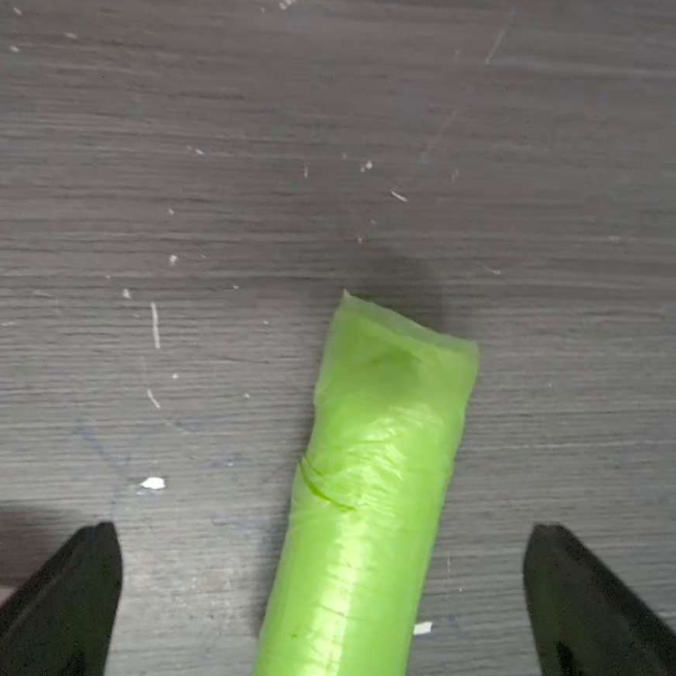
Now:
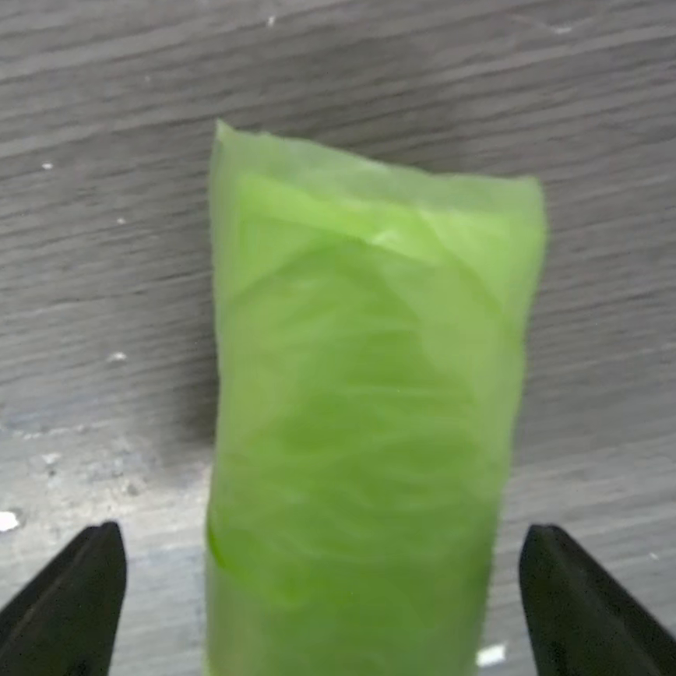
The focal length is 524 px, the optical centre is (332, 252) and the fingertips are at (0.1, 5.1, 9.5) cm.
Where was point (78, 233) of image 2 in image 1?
[242, 324]
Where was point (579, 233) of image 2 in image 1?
[496, 374]
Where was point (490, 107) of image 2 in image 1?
[458, 302]
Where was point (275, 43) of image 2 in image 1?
[360, 250]
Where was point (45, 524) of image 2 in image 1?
[178, 490]
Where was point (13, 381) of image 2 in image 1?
[185, 398]
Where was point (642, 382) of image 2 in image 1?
[522, 465]
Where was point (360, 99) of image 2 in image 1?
[396, 285]
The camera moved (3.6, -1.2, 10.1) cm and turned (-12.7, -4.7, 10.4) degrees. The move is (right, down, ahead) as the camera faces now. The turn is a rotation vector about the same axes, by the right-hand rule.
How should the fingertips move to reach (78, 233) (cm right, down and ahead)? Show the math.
Match in image 1: (242, 324)
Lens distortion: small
Corrected for the turn = (242, 324) rotated by (12.7, 4.7, -10.4) degrees = (290, 219)
Shift in x = 290 - 78 = 212 px
Pixels from centre = 290 - 332 = -42 px
Depth = (focal length · move right - pixels from centre · move ahead) / shift = (524 · 3.6 - (-42) · 10.1) / 212 = (1886.4 - (-424.2)) / 212 = 2310.6 / 212 = 10.9 cm
Right of the camera = (x - centre x) · depth / focal length = (78 - 332) · 10.9 / 524 = -5.3 cm
Down from the camera = (y - centre y) · depth / focal length = (233 - 252) · 10.9 / 524 = -0.4 cm
From the fingertips = (right, down, depth) - fingertips = (-5.3, -0.4, 10.9) - (0.1, 5.1, 9.5) = (-5.4, -5.5, 1.4) cm
Would closing now pinch that exact spot? no
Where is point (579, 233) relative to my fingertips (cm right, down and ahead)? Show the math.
Match in image 1: (496, 374)
Lens distortion: small
Corrected for the turn = (496, 374) rotated by (12.7, 4.7, -10.4) degrees = (550, 223)
Shift in x = 550 - 579 = -29 px
Pixels from centre = 550 - 332 = 218 px
Depth = (focal length · move right - pixels from centre · move ahead) / shift = (524 · 3.6 - 218 · 10.1) / (-29) = (1886.4 - 2201.8) / (-29) = -315.4 / (-29) = 10.9 cm
Right of the camera = (x - centre x) · depth / focal length = (579 - 332) · 10.9 / 524 = 5.1 cm
Down from the camera = (y - centre y) · depth / focal length = (233 - 252) · 10.9 / 524 = -0.4 cm
From the fingertips = (right, down, depth) - fingertips = (5.1, -0.4, 10.9) - (0.1, 5.1, 9.5) = (5.0, -5.5, 1.4) cm
Would closing now pinch that exact spot? no
